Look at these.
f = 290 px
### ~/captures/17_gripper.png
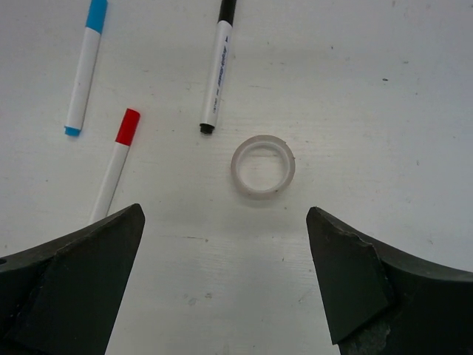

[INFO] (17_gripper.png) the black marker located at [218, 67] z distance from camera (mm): 238
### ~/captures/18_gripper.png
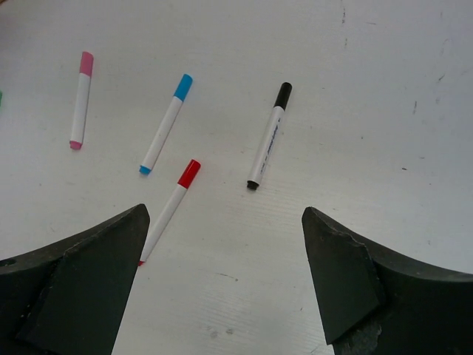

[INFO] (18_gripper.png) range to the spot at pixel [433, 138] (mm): 293
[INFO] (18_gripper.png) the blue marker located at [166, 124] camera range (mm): 319
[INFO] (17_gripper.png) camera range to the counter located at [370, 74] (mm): 239
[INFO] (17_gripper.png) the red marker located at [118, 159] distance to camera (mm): 247
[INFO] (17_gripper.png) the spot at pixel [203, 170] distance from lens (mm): 248
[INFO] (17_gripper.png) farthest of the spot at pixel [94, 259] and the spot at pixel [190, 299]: spot at pixel [190, 299]
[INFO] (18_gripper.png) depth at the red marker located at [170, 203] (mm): 303
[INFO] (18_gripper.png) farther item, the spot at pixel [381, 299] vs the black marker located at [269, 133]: black marker located at [269, 133]
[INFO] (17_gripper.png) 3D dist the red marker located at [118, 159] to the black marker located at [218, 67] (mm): 115
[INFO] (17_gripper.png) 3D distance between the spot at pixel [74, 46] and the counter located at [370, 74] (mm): 257
